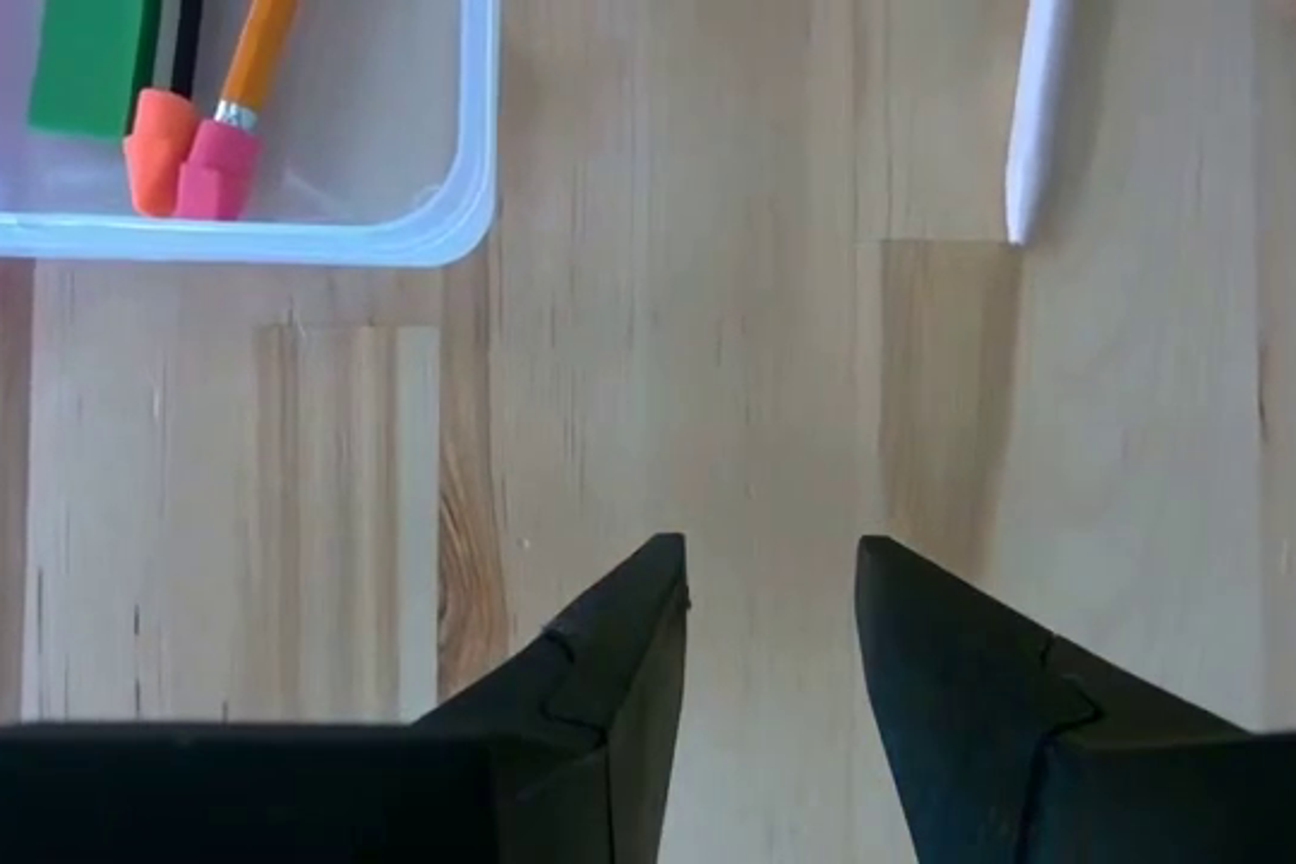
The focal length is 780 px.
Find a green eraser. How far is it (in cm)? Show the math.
Position in the image: (97, 51)
Edge pixels: (39, 56), (148, 73)
Size in pixels = sqrt((148 - 39)**2 + (73 - 56)**2) = 110 px
Physical size ~ 2.1 cm
Distance from the camera = focal length * physical size / size in pixels = 780 * 2.1 / 110 = 14.9 cm
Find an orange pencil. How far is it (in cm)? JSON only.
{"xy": [224, 152], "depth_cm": 15.6}
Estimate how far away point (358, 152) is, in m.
0.166
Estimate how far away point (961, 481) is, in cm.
16.7
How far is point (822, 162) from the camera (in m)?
0.168
